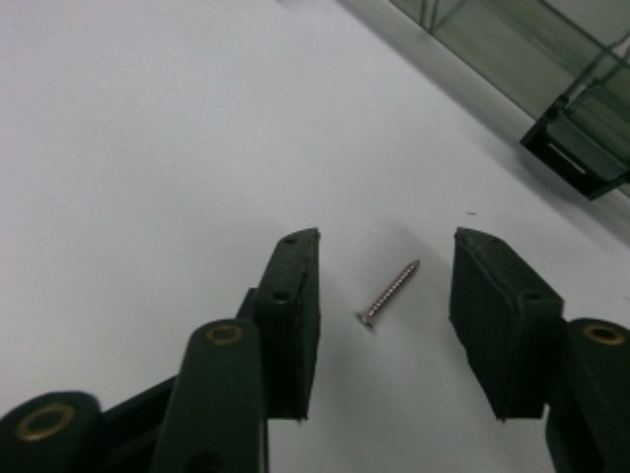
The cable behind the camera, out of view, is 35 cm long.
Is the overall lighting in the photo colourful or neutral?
Neutral
Need to know if the point at x=63, y=265 is further from the camera than the point at x=562, y=34.
yes
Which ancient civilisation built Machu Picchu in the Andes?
Machu Picchu was built by the Inca.
Which one is closer to the lens, the point at x=365, y=324 or the point at x=103, y=62, in this image?
point at x=365, y=324
Which of the point at x=591, y=148 or the point at x=365, y=209 is the shorter distance from the camera?
point at x=591, y=148
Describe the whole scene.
A small metal screw lies on a plain white surface between two dark gripper fingers. In the upper right corner there is part of a clear, see-through container with a black fitting on it.
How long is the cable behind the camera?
35 cm
Not the pixel distance, the real one: how far is the point at x=591, y=148 from the point at x=63, y=265? (in inches)
6.0
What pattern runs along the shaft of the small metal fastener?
Spiral threads
